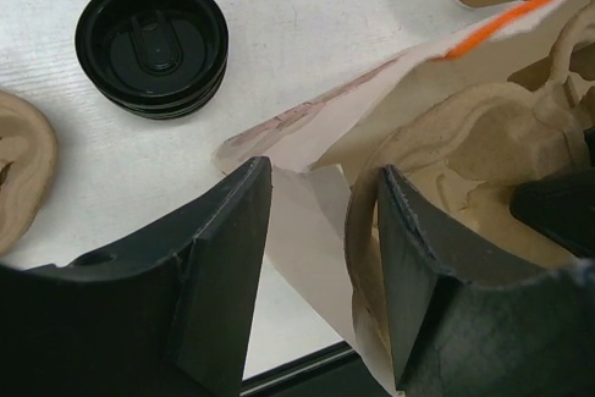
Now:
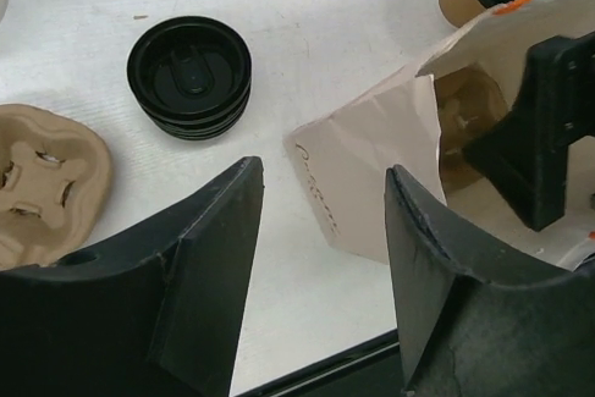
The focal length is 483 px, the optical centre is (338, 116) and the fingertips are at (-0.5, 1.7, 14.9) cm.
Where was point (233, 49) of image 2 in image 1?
[207, 18]
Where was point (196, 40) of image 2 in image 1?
[162, 5]
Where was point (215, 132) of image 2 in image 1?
[184, 114]
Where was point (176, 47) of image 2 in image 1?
[138, 11]
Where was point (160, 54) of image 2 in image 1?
[118, 19]
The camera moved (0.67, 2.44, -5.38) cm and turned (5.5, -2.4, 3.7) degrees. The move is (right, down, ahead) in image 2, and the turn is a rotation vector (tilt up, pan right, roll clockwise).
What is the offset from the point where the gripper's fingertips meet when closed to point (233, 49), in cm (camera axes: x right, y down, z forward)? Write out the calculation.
Same point in image 1: (207, 18)
Lens distortion: small
Corrected for the turn = (207, 18) rotated by (-5.5, 2.4, -3.7) degrees = (226, 74)
Shift in y = 74 - 49 = 25 px
Pixels from centre = 74 - 116 = -42 px
Depth = (focal length · move down - pixels from centre · move ahead) / shift = (483 · 2.44 - (-42) · (-5.38)) / 25 = (1178.52 - 225.96) / 25 = 952.56 / 25 = 38.1 cm
Right of the camera = (x - centre x) · depth / focal length = (233 - 338) · 38.1 / 483 = -8.3 cm
Down from the camera = (y - centre y) · depth / focal length = (49 - 116) · 38.1 / 483 = -5.3 cm
From the fingertips = (right, down, depth) - fingertips = (-8.3, -5.3, 38.1) - (-0.5, 1.7, 14.9) = (-7.8, -7.0, 23.2) cm
Between the fingers? no
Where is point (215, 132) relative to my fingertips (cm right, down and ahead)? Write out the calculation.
Same point in image 1: (184, 114)
Lens distortion: small
Corrected for the turn = (184, 114) rotated by (-5.5, 2.4, -3.7) degrees = (207, 169)
Shift in y = 169 - 132 = 37 px
Pixels from centre = 169 - 116 = 53 px
Depth = (focal length · move down - pixels from centre · move ahead) / shift = (483 · 2.44 - 53 · (-5.38)) / 37 = (1178.52 - (-285.14)) / 37 = 1463.66 / 37 = 39.6 cm
Right of the camera = (x - centre x) · depth / focal length = (215 - 338) · 39.6 / 483 = -10.1 cm
Down from the camera = (y - centre y) · depth / focal length = (132 - 116) · 39.6 / 483 = 1.3 cm
From the fingertips = (right, down, depth) - fingertips = (-10.1, 1.3, 39.6) - (-0.5, 1.7, 14.9) = (-9.6, -0.4, 24.7) cm
Between the fingers? no
